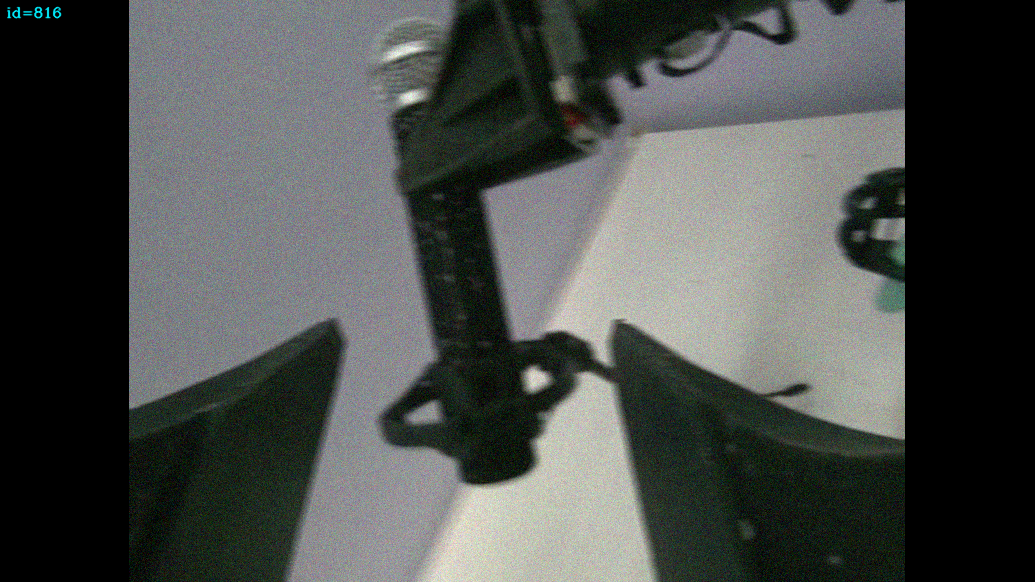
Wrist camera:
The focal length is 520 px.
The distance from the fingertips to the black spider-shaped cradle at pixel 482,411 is 95mm.
